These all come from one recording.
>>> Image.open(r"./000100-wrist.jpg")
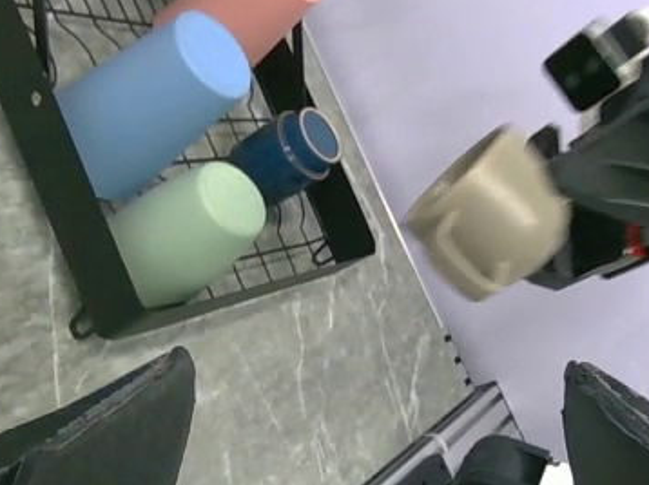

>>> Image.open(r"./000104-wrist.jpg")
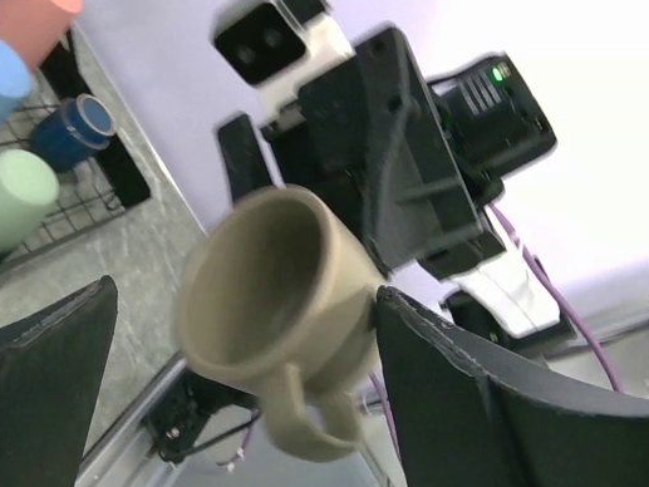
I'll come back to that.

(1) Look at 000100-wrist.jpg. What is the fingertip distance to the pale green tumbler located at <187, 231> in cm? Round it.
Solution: 31 centimeters
